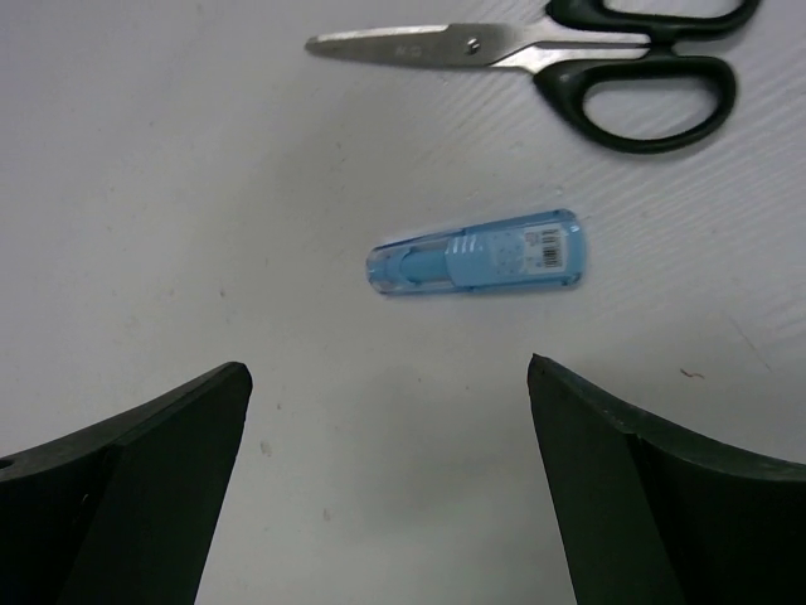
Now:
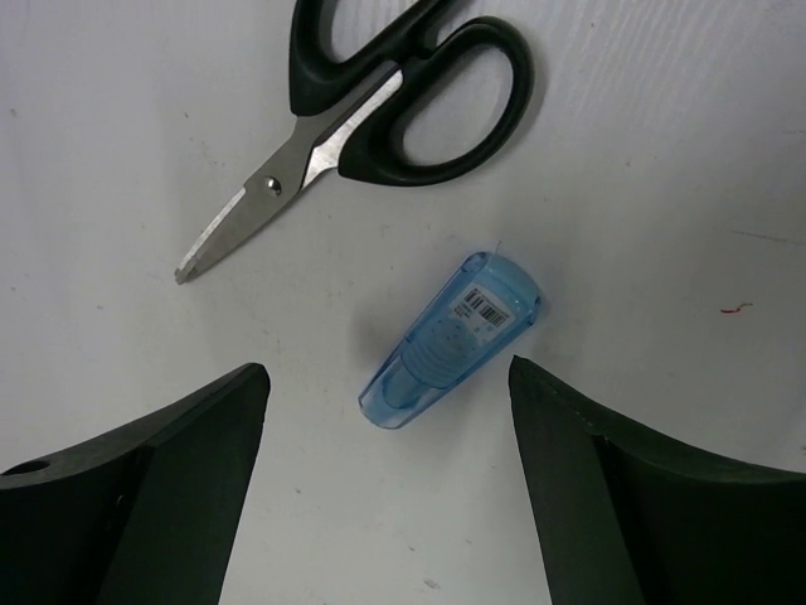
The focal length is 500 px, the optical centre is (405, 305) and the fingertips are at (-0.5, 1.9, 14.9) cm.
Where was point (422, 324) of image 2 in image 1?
[487, 228]
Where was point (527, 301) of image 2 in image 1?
[575, 267]
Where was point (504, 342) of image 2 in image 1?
[535, 283]
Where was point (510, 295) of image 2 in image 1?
[572, 253]
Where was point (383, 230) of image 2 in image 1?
[515, 145]
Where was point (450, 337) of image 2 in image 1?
[504, 250]
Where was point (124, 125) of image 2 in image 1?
out of view
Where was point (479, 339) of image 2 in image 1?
[523, 267]
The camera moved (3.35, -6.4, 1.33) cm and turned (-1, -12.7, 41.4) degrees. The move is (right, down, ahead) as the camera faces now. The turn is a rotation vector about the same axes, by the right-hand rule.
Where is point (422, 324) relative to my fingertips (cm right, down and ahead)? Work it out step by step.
In image 1: (487, 228)
Lens distortion: small
Corrected for the turn = (487, 228) rotated by (1, 12.7, -41.4) degrees = (517, 139)
Disparity in y = 139 − 324 = -185 px
Pixels from centre = 139 − 305 = -166 px
Depth = (focal length × move down − pixels from centre × move ahead) / disparity = (500 × (-6.4) − (-166) × 1.33) / (-185) = (-3200 − (-220.78)) / (-185) = -2979.22 / (-185) = 16.1 cm
Right of the camera = (x − centre x) × depth / focal length = (422 − 405) × 16.1 / 500 = 0.5 cm
Down from the camera = (y − centre y) × depth / focal length = (324 − 305) × 16.1 / 500 = 0.6 cm
Offset = (right, down, depth) − fingertips = (0.5, 0.6, 16.1) − (-0.5, 1.9, 14.9) = (1.0, -1.3, 1.2) cm
Between the fingers? no
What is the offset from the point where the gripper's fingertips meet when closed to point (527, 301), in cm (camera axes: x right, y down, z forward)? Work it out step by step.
In image 1: (575, 267)
Lens distortion: small
Corrected for the turn = (575, 267) rotated by (1, 12.7, -41.4) degrees = (621, 101)
Disparity in y = 101 − 301 = -200 px
Pixels from centre = 101 − 305 = -204 px
Depth = (focal length × move down − pixels from centre × move ahead) / disparity = (500 × (-6.4) − (-204) × 1.33) / (-200) = (-3200 − (-271.32)) / (-200) = -2928.68 / (-200) = 14.6 cm
Right of the camera = (x − centre x) × depth / focal length = (527 − 405) × 14.6 / 500 = 3.6 cm
Down from the camera = (y − centre y) × depth / focal length = (301 − 305) × 14.6 / 500 = -0.1 cm
Offset = (right, down, depth) − fingertips = (3.6, -0.1, 14.6) − (-0.5, 1.9, 14.9) = (4.1, -2.0, -0.3) cm
Between the fingers? maybe
